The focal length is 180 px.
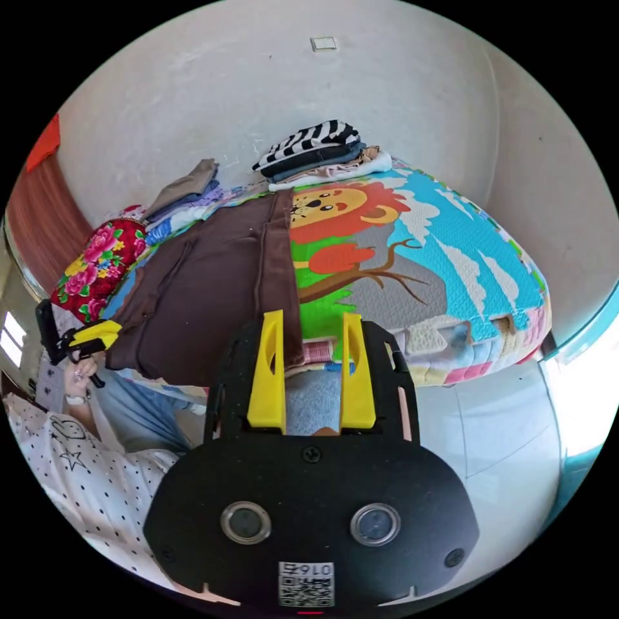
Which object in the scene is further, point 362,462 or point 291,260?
point 291,260

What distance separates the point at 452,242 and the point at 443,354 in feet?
0.79

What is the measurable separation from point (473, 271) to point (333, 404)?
31.9 centimetres

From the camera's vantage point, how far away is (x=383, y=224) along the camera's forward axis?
0.36 meters

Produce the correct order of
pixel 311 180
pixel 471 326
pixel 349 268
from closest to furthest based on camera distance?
pixel 471 326
pixel 349 268
pixel 311 180

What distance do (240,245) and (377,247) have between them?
0.33m

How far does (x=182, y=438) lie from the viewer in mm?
507

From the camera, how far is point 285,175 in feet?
2.11

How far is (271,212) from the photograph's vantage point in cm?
51.0

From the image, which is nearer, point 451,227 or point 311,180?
point 451,227

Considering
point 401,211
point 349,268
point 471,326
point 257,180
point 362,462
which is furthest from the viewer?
point 257,180

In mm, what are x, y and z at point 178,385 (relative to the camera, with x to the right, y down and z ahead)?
(-264, 135, 288)

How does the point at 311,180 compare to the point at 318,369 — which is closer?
the point at 318,369

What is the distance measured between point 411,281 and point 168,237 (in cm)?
120.8

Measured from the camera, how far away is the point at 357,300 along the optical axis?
0.873ft

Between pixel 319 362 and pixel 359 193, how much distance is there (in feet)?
1.71

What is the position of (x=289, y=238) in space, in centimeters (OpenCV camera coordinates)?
(-5.2, -17.5, 38.4)

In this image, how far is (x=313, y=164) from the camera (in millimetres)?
591

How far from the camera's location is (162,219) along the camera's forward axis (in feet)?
2.51

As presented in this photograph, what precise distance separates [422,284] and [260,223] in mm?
465

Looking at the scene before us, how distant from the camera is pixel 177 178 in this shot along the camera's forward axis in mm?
839

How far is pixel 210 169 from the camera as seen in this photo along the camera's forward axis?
0.78 metres

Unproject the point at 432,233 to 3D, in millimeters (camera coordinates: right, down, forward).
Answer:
(254, -175, 311)
